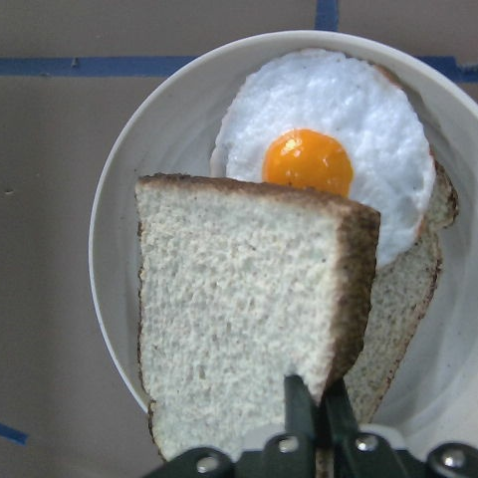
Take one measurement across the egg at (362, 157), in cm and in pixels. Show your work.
Physical size ≈ 8.7 cm
Edges: (239, 90), (430, 194)
Apparent size = √((430 − 239)² + (194 − 90)²) = 217 px
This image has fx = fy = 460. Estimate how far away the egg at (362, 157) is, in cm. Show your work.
Depth = focal length × physical size ÷ apparent size = 460 × 8.7 ÷ 217 = 18.4 cm
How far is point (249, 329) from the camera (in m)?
0.169
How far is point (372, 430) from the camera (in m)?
0.124
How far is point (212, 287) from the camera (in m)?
0.180
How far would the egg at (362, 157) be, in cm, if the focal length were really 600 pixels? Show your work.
Depth = focal length × physical size ÷ apparent size = 600 × 8.7 ÷ 217 = 24.1 cm
